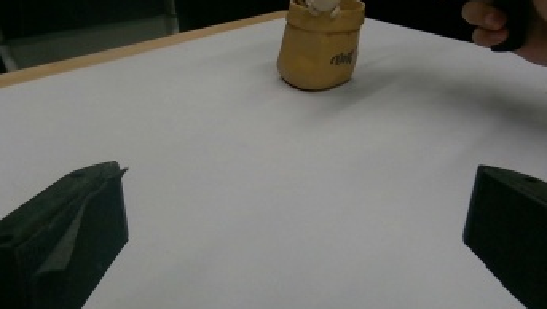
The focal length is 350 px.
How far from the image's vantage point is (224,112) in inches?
12.55

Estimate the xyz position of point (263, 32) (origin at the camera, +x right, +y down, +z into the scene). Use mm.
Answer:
(-15, -184, 525)

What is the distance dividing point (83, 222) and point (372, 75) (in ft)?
1.249

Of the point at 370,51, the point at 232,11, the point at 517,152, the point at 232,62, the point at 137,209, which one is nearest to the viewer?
the point at 137,209

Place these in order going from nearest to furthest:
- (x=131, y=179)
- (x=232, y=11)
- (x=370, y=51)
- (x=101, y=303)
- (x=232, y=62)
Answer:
(x=101, y=303) → (x=131, y=179) → (x=232, y=62) → (x=370, y=51) → (x=232, y=11)

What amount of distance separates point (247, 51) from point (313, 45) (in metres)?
0.146

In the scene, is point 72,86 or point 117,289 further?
point 72,86

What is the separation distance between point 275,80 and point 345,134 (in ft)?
0.406

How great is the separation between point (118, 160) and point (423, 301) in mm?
218

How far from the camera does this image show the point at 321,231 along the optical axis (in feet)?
0.679

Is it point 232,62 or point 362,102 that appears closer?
point 362,102

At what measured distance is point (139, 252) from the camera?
0.188 m

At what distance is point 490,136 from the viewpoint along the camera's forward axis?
0.304 meters

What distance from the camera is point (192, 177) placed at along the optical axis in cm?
24.2

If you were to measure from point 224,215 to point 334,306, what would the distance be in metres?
0.083

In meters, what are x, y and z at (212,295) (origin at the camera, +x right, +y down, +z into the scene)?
(-0.030, 0.070, 0.169)

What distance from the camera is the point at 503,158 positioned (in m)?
0.278

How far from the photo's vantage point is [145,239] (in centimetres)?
19.5

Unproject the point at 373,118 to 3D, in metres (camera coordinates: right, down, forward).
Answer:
(0.091, -0.033, 0.320)

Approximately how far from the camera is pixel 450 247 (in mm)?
202

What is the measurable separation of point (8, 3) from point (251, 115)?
150.5 cm

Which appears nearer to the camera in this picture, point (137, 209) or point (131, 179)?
point (137, 209)

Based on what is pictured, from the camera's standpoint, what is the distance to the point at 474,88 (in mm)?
383
